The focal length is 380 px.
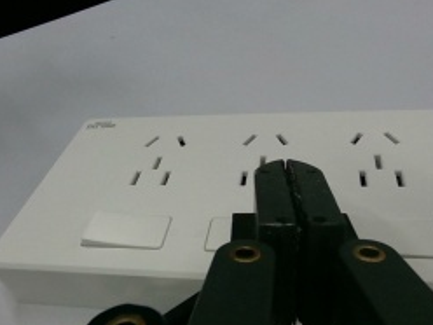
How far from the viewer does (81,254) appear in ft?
0.428

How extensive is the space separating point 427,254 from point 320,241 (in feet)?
0.173

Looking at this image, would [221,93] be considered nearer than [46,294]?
No

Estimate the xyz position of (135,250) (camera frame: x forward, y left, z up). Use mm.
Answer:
(127, 26, -29)

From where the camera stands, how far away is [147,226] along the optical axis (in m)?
0.133

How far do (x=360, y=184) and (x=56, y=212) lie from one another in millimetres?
113

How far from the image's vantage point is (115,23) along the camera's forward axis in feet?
1.189

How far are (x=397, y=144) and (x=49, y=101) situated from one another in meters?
0.223

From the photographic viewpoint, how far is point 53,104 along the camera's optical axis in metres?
0.263

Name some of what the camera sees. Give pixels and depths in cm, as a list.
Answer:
- power strip (377, 203): 12.2 cm

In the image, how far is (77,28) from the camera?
366 millimetres

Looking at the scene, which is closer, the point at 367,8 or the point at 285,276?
the point at 285,276

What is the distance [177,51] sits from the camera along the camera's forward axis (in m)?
0.296

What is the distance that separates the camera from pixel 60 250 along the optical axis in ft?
0.437

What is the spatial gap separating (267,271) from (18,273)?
105 millimetres

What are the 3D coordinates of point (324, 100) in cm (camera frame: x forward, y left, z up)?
(21.5, -6.2, 3.6)

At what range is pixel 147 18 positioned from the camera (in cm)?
36.1

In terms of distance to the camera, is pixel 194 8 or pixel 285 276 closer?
pixel 285 276
